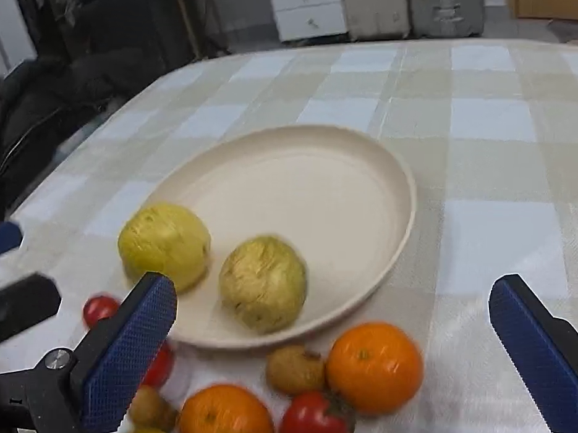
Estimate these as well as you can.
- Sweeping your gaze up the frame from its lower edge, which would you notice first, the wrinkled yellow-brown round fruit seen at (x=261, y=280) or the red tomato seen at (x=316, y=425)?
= the red tomato
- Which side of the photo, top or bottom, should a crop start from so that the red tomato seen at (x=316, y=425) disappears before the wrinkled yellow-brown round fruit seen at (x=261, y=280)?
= bottom
